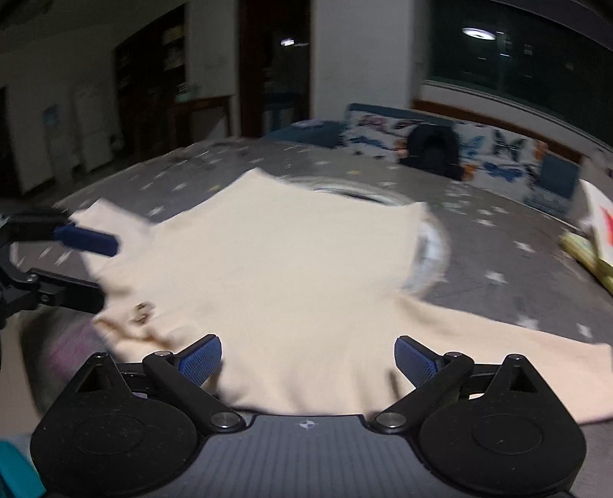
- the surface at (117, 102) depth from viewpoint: 3.37 metres
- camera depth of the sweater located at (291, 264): 0.26 metres
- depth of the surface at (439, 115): 1.68 metres
